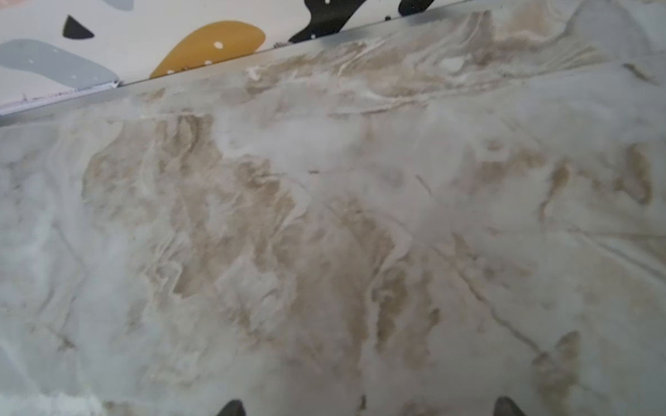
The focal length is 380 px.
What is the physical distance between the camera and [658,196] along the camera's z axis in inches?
3.94

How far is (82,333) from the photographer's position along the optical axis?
0.136 metres

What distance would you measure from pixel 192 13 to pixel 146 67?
4.1 cm

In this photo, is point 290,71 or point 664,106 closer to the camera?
point 664,106

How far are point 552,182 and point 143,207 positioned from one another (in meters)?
0.141

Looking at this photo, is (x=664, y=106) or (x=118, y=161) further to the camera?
(x=118, y=161)

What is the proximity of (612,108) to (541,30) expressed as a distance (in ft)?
0.118

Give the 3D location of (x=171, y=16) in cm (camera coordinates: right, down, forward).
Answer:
(-6.6, -7.5, 16.5)

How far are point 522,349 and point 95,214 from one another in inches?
6.01

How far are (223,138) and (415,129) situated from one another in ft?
0.235

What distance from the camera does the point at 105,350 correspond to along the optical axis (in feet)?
0.432

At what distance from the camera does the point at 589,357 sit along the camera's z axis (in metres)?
0.094

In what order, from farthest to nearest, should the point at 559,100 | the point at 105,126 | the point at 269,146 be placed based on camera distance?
the point at 105,126 > the point at 269,146 > the point at 559,100

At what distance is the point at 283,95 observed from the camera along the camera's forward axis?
145 mm

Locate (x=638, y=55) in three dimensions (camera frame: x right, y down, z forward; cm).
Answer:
(10.1, -4.7, 11.4)

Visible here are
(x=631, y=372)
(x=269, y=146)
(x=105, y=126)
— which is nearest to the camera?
(x=631, y=372)

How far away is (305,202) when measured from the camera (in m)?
0.129

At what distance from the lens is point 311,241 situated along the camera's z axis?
0.408 feet

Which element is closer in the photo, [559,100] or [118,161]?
[559,100]

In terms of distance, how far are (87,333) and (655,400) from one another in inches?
6.68

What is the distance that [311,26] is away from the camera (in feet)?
0.562

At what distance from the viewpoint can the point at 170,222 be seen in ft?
0.461

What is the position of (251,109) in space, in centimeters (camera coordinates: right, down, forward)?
(-3.0, -3.5, 14.7)
